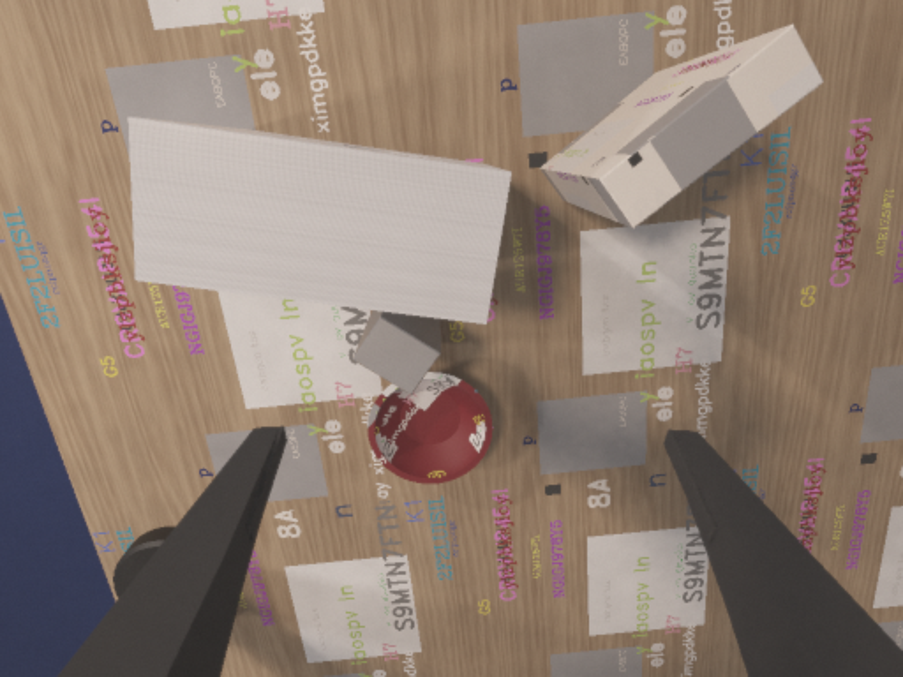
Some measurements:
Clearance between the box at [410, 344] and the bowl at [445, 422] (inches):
0.5
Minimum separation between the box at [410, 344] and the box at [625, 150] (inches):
4.4
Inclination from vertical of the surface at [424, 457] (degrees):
45
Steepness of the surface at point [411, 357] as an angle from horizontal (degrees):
0
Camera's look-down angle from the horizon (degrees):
71
